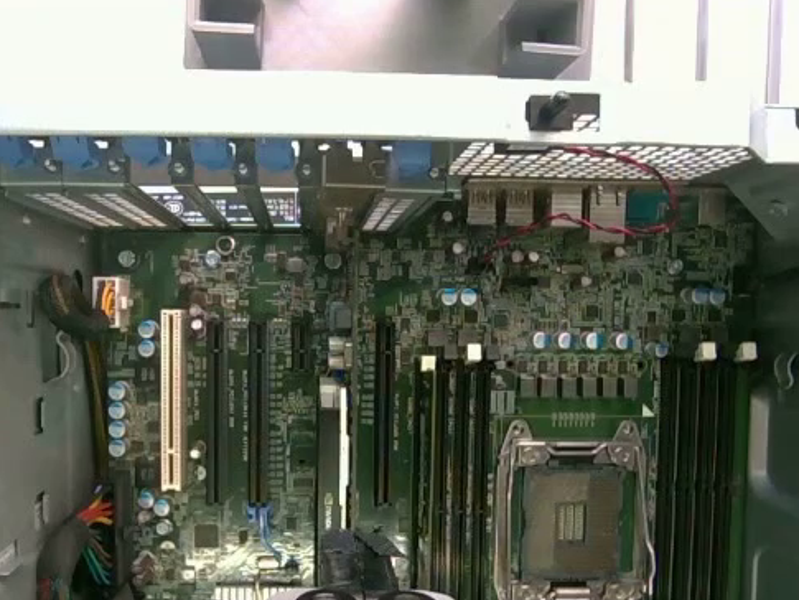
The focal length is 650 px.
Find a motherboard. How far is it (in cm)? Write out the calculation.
Position in the image: (442, 391)
Endpoints: (109, 407), (736, 417)
Apparent size = √((736 - 109)² + (417 - 407)²) = 627 px
Actual size ≈ 31.0 cm
Depth = focal length · actual size / apparent size = 650 · 31.0 / 627 = 32.1 cm
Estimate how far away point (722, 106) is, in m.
0.169
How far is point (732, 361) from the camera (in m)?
0.315
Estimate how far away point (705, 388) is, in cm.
32.1
